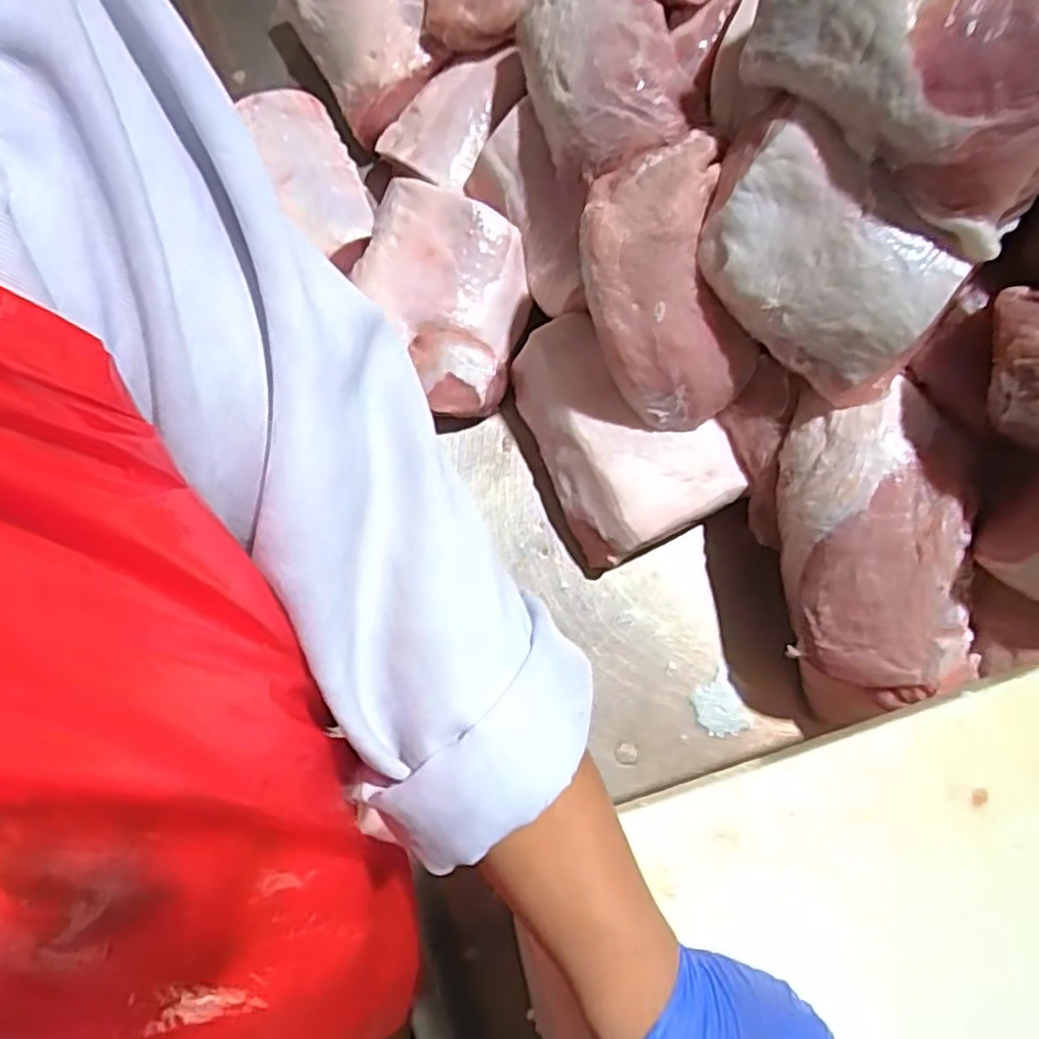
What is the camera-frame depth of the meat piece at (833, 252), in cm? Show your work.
Edges: (724, 158), (916, 351)
Actual size across the line of sight: about 16.7 cm
Size in the image = sqrt((916 - 724)^2 + (351 - 158)^2) = 272 px
Focal length: about 730 px
Depth = focal length * actual size / size in the image = 730 * 16.7 / 272 = 44.8 cm
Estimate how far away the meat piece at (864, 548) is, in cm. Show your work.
Edges: (810, 391), (836, 723)
Actual size across the line of sight: about 22.2 cm
Size in the image = sqrt((836 - 810)^2 + (723 - 391)^2) = 333 px
Depth = focal length * actual size / size in the image = 730 * 22.2 / 333 = 48.7 cm
